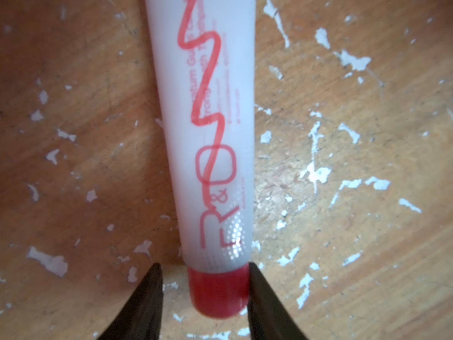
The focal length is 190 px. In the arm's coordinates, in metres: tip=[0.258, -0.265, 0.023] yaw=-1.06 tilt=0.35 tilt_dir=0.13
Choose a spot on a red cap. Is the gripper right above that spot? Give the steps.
Red cap: at (218, 291)
Spot straight below the gripper: (201, 273)
Gap right in the image ≈ 0.005 m
Gap up in the image ≈ 0.003 m
Image right, in the arm's axes = (cos(yaw), sin(yaw)) = (cos(-1.06), sin(-1.06)) = (0.489, -0.872)
Image up, in the arm's axes = (-sin(yaw), cos(yaw)) = (0.872, 0.489)
Move = gap right · image right + gap up · image up = 0.005 · (0.489, -0.872) + 0.003 · (0.872, 0.489) = (0.005, -0.003) m
Target = tip + move = (0.258, -0.265) + (0.005, -0.003) = (0.263, -0.268) m
Distance to move = √(0.005² + (-0.003)²) = 0.006 m
Lined up (within 0.02 m)? 0.006 < 0.02, so yes
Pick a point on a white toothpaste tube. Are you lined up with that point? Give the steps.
White toothpaste tube: at (211, 132)
Spot straight below the gripper: (201, 273)
Gap right in the image ≈ 0.001 m
Gap up in the image ≈ 0.065 m
Image right, in the arm's axes = (cos(yaw), sin(yaw)) = (cos(-1.06), sin(-1.06)) = (0.489, -0.872)
Image up, in the arm's axes = (-sin(yaw), cos(yaw)) = (0.872, 0.489)
Move = gap right · image right + gap up · image up = 0.001 · (0.489, -0.872) + 0.065 · (0.872, 0.489) = (0.057, 0.031) m
Target = tip + move = (0.258, -0.265) + (0.057, 0.031) = (0.315, -0.234) m
Distance to move = √(0.057² + 0.031²) = 0.065 m
Lined up (within 0.02 m)? 0.065 ≥ 0.02, so no
